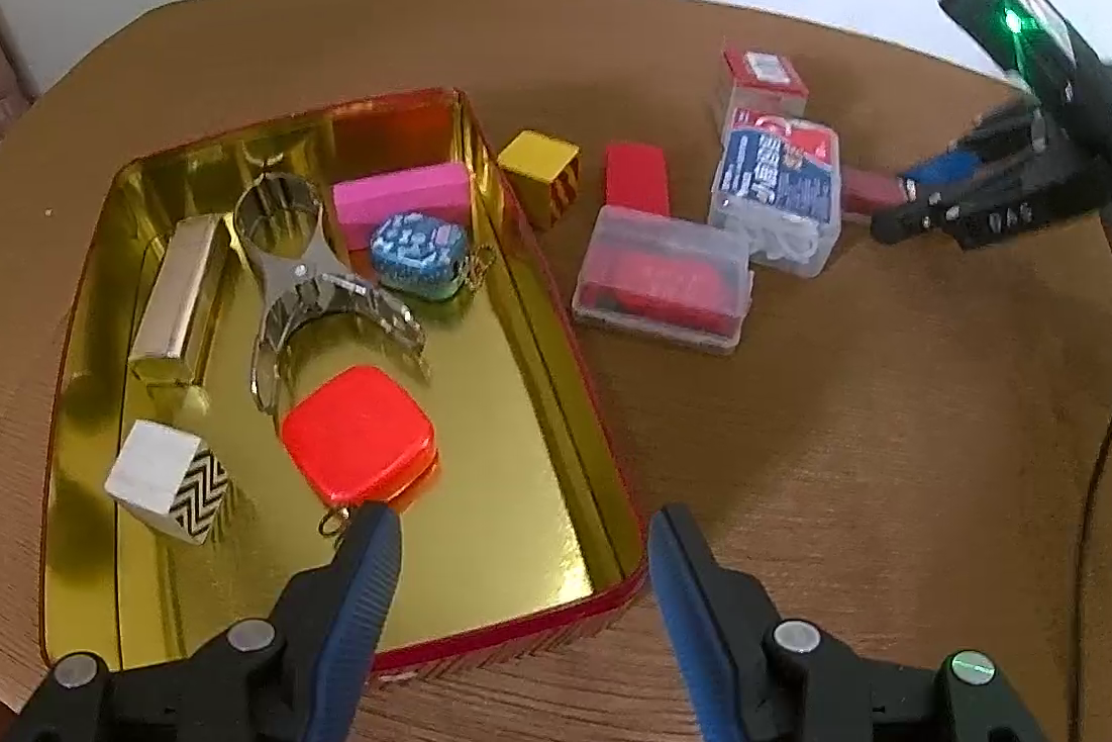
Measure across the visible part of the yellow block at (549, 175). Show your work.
True size ≈ 3.9 cm
Edges: (524, 130), (567, 207)
Size in the image = sqrt((567 - 524)^2 + (207 - 130)^2) = 88 px
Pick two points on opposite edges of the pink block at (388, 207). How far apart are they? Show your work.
True size ≈ 5.5 cm
Edges: (338, 218), (469, 190)
Size in the image = sqrt((469 - 338)^2 + (218 - 190)^2) = 134 px
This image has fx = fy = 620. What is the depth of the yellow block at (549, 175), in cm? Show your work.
Distance from the camera = focal length * true size / size in the image = 620 * 3.9 / 88 = 27.5 cm
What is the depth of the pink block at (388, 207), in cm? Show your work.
Distance from the camera = focal length * true size / size in the image = 620 * 5.5 / 134 = 25.4 cm
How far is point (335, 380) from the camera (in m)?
0.197
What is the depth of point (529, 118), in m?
0.327
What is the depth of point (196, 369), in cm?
22.1
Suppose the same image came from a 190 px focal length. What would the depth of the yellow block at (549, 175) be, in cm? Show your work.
Distance from the camera = focal length * true size / size in the image = 190 * 3.9 / 88 = 8.4 cm
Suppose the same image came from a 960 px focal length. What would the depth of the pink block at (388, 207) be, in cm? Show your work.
Distance from the camera = focal length * true size / size in the image = 960 * 5.5 / 134 = 39.4 cm
